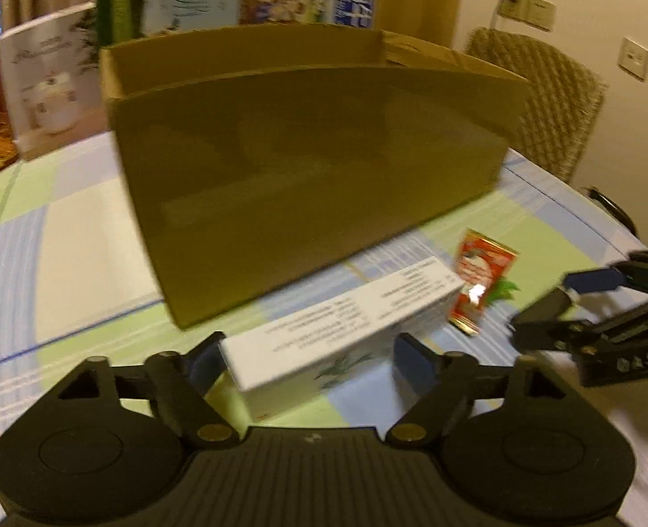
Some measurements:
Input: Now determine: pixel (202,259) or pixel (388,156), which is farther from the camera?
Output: pixel (388,156)
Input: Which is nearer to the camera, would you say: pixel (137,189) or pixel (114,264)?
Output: pixel (137,189)
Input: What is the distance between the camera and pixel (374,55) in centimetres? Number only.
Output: 36.4
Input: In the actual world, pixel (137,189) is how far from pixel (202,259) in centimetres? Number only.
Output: 5.1
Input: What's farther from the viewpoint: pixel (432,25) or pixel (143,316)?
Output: pixel (432,25)
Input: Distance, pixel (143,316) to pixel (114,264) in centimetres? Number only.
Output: 5.6
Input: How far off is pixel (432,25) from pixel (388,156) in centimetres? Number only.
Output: 88.3
